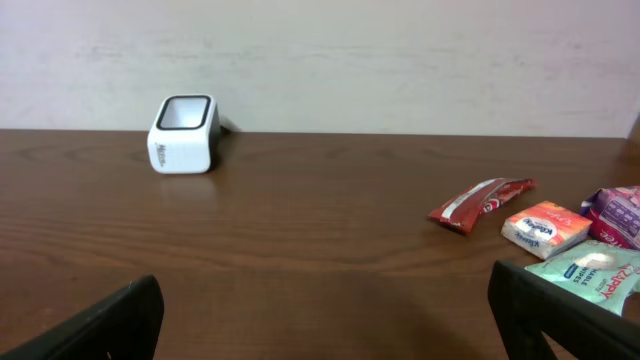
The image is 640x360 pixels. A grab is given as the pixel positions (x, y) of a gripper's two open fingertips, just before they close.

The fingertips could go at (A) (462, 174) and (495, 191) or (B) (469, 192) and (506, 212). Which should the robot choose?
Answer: B

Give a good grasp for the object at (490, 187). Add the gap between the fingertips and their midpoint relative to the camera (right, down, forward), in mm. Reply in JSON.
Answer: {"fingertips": [[467, 185], [507, 222]], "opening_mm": 84, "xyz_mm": [215, 30, 411]}

